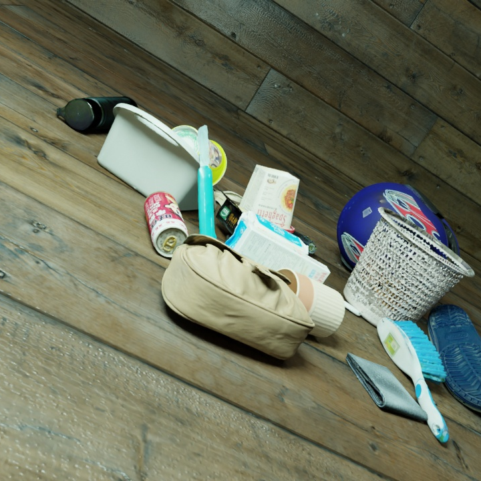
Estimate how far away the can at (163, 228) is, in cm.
93.0
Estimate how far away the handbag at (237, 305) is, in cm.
79.4
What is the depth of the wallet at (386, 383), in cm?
92.8
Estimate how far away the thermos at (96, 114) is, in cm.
127.3
